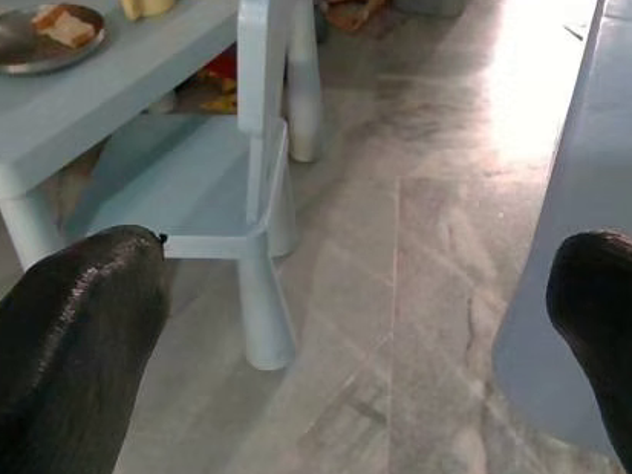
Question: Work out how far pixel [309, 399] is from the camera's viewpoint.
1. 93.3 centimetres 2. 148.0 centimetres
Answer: 1

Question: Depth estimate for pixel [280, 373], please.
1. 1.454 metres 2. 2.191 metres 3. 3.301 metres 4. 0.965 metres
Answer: 4

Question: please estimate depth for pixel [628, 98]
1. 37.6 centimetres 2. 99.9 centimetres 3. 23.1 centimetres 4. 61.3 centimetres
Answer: 3

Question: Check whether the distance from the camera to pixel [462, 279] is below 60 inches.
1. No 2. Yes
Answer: 2

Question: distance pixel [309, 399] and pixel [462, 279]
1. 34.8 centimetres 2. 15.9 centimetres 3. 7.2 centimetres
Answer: 1

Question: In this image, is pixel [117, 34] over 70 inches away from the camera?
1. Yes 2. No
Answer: 2

